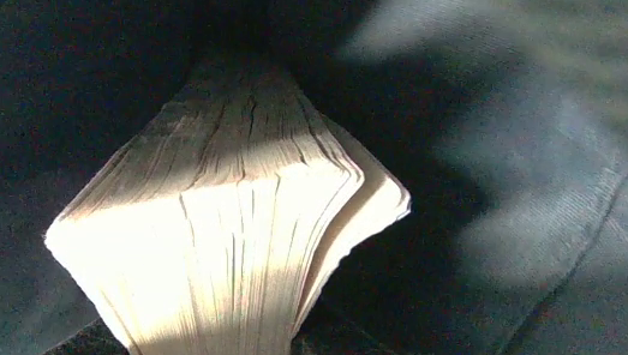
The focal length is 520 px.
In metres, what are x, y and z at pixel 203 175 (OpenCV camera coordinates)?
(-0.019, 0.000, 0.086)

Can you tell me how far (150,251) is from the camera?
0.261 feet

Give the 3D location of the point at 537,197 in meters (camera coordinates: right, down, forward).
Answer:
(0.053, 0.005, 0.132)

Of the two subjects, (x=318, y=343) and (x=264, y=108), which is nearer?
(x=318, y=343)

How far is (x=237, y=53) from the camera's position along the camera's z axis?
6.19 inches

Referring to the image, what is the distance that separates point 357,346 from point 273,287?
0.054 ft

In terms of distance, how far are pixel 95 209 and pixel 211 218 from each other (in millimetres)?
18

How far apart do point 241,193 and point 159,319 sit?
0.081 feet

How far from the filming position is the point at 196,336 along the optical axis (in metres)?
0.083

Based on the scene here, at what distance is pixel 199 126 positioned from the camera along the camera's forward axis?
0.110m

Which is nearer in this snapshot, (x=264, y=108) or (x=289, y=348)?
(x=289, y=348)

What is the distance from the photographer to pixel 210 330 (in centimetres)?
8.3

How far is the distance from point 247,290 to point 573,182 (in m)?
0.084

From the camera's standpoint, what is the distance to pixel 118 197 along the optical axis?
0.080m

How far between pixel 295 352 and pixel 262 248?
0.018m

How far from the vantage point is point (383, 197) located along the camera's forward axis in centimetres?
9.3

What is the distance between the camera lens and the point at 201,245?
82 mm

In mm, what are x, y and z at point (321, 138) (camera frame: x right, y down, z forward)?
(1, -7, 101)

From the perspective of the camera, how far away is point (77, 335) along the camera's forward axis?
84 mm
